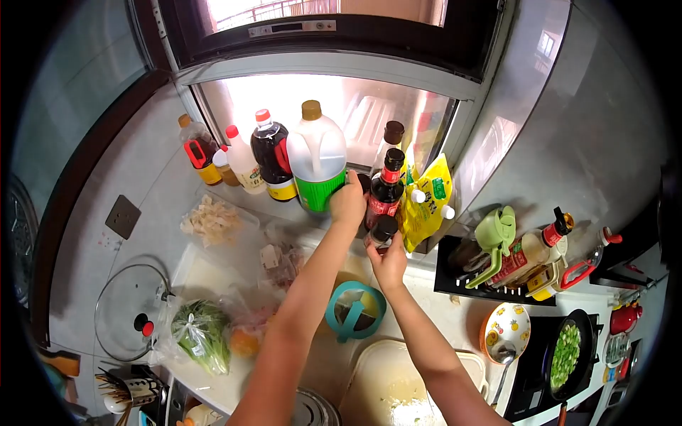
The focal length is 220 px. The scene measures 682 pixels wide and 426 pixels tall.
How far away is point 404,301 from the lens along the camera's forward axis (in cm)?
38.8

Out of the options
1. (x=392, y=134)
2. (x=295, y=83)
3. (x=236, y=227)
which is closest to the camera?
(x=392, y=134)

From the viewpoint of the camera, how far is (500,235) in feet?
0.86

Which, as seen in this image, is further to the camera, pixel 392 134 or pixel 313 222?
pixel 313 222

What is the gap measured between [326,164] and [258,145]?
16.3 cm

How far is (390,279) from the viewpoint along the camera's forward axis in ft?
1.39

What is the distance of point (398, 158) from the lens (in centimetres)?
33.3

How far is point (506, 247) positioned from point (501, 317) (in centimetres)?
48.2

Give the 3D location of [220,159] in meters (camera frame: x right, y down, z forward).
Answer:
(-0.336, -0.155, 0.533)

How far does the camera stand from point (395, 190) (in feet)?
1.33

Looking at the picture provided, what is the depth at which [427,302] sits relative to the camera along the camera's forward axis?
590mm

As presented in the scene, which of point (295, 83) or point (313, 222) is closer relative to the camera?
point (313, 222)

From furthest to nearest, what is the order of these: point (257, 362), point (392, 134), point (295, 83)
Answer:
point (295, 83)
point (392, 134)
point (257, 362)

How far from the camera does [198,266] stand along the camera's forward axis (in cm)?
66.6

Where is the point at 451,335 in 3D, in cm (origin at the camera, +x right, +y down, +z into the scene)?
(33.5, 36.5, 52.8)

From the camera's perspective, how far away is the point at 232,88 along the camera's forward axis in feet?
6.21

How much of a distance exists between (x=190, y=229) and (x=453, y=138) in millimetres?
683

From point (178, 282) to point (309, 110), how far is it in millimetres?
705

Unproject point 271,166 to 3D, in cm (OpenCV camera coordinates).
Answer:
(-16.2, -11.4, 48.5)

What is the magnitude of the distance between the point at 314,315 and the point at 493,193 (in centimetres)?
33.9

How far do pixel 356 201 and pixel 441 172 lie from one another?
0.607ft

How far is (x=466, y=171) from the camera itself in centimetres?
36.3

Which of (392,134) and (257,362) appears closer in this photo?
(257,362)
